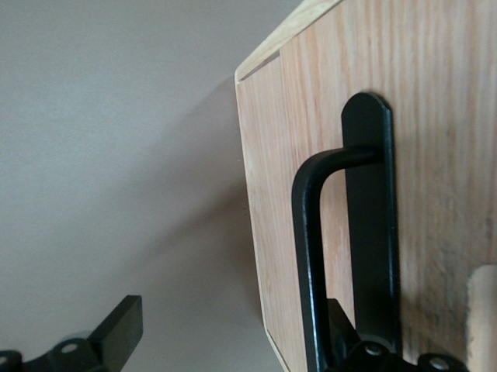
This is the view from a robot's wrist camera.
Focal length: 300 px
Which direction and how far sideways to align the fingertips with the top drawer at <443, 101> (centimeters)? Estimate: 7.4 centimeters right.
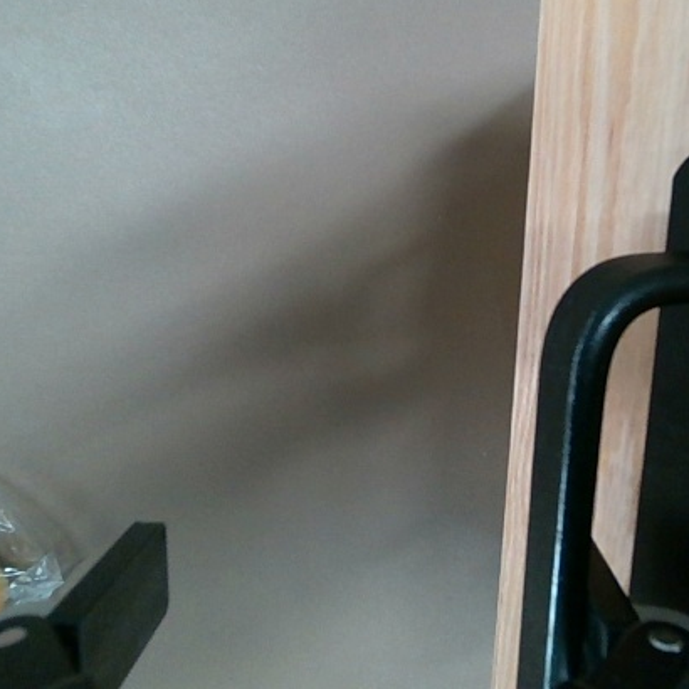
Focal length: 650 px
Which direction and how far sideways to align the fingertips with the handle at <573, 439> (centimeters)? Estimate: 4.2 centimeters right.
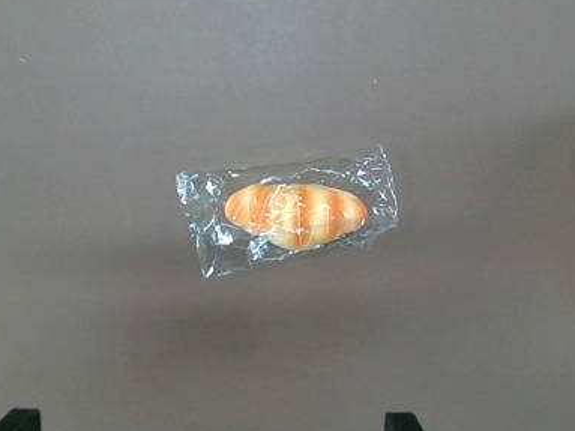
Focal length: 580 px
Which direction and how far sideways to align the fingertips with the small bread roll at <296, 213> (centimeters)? Estimate: 5.3 centimeters right.
